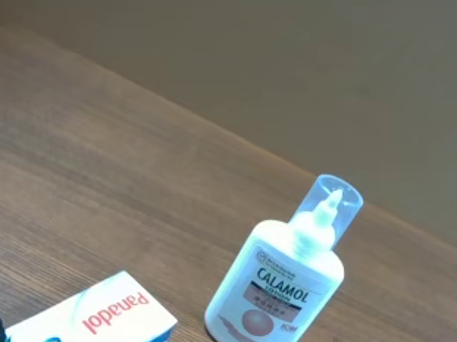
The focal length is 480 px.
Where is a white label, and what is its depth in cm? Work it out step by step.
Pixel: (276, 294)
Edges: (234, 284), (309, 322)
Size in pixels = √((309 − 234)² + (322 − 284)²) = 84 px
Actual size ≈ 5.3 cm
Distance from the camera = focal length × actual size ÷ size in pixels = 480 × 5.3 ÷ 84 = 30.3 cm
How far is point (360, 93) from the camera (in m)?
0.576
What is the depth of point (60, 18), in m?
0.618
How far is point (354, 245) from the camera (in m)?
0.520
